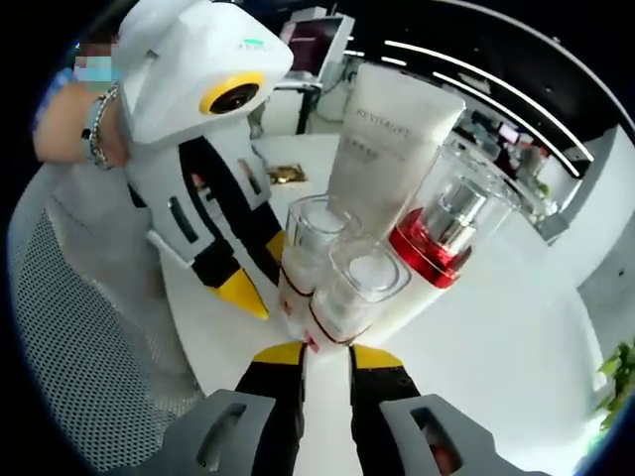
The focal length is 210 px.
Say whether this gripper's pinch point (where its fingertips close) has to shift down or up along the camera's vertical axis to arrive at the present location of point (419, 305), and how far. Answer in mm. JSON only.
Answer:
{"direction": "up", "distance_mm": 27}

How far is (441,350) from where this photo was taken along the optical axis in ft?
0.605

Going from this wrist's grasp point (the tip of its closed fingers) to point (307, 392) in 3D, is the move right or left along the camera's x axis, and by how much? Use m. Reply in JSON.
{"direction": "left", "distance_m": 0.029}

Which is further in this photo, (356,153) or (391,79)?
(356,153)

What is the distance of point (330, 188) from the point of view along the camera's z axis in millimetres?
124

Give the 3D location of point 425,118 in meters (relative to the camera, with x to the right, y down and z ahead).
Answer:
(0.041, -0.056, 0.071)

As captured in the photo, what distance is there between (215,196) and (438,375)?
0.254 meters

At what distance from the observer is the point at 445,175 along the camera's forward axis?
0.238 ft

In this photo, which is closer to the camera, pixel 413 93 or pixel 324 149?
pixel 413 93

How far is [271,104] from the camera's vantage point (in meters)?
1.534

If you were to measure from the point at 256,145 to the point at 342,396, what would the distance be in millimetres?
460

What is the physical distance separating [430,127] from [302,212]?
70mm

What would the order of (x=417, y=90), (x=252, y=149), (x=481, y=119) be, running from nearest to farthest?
(x=417, y=90)
(x=252, y=149)
(x=481, y=119)

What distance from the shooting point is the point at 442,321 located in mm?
209

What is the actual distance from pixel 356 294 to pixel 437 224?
43 millimetres

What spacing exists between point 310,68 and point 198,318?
65.7 centimetres

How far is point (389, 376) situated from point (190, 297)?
17.8 centimetres

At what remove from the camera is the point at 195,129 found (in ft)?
0.245

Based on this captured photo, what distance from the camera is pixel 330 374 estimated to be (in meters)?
0.151

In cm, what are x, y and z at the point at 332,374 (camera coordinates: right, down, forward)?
(0.2, 10.4, 15.1)

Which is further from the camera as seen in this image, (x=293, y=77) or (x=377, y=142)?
(x=293, y=77)

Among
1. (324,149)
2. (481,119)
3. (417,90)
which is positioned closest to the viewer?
(417,90)

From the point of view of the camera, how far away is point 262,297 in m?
0.184

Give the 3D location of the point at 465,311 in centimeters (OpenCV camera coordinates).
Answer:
(17.9, 8.4, 22.7)

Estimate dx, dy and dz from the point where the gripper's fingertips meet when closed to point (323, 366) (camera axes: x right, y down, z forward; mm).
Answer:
(-16, 42, 27)

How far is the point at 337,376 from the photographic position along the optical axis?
0.151m

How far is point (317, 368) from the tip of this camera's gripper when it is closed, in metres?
0.054
